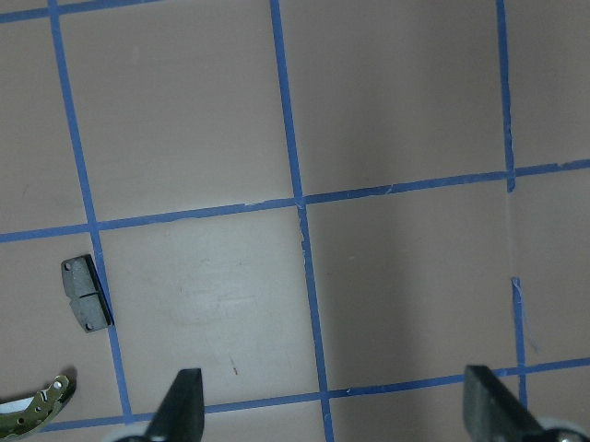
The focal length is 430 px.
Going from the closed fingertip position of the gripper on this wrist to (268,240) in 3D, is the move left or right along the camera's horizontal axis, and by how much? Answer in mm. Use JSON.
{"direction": "left", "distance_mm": 46}

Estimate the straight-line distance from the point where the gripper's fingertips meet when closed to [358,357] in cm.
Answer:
37.4

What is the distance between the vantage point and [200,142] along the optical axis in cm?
48.1

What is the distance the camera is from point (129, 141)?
481mm

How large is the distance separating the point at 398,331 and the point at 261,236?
19.9cm

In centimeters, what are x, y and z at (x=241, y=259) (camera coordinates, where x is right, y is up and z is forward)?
(-6.5, -4.3, 49.8)

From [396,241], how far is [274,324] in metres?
0.174

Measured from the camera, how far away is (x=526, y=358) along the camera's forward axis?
0.515 m

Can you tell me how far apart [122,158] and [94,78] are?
0.301ft

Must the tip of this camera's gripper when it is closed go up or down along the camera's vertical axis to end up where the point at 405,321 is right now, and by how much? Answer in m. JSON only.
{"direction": "down", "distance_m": 0.061}

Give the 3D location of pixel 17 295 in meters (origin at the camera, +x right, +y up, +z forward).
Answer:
(-0.329, -0.085, 0.502)

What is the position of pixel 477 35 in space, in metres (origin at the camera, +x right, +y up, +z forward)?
(0.198, 0.206, 0.468)

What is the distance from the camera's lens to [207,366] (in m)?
0.514

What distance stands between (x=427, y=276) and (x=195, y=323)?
10.97 inches

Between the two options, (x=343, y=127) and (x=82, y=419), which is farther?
(x=82, y=419)

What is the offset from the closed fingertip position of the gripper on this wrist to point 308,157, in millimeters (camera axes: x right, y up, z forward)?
(0, 132, 324)

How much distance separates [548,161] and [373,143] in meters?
0.200

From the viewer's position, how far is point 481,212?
493mm

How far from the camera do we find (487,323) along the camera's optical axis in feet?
1.671

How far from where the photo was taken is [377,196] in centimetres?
49.0

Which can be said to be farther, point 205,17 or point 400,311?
point 400,311

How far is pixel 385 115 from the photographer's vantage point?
0.479 metres

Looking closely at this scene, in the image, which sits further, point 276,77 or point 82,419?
point 82,419

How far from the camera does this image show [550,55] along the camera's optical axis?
0.471m

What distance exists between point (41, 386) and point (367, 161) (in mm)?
474
